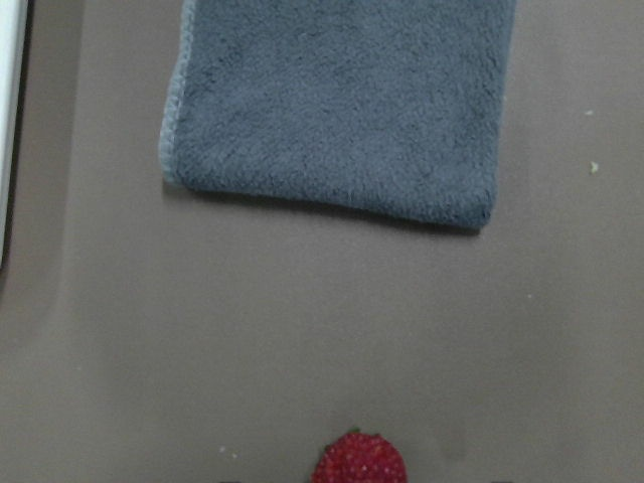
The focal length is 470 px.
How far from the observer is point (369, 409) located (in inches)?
6.75

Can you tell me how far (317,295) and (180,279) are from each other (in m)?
0.053

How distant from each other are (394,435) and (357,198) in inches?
3.45

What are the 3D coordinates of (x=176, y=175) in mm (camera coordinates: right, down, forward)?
(-54, -24, 170)

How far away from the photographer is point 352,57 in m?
0.176

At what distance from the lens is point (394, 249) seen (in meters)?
0.178

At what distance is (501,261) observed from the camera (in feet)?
0.581

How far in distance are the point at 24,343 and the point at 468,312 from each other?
0.551 feet

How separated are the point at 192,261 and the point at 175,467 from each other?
2.98 inches

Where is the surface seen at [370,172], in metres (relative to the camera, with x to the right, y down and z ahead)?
(0.017, -0.024, 0.167)

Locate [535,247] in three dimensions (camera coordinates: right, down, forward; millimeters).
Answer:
(81, 3, 178)

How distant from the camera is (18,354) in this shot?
175 millimetres

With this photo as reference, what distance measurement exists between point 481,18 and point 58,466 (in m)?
0.231

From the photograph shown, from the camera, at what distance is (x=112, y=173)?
0.182 m

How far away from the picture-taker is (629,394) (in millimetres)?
171

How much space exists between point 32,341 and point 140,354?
0.137 feet

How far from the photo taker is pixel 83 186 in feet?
0.597

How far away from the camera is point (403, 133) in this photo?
172mm
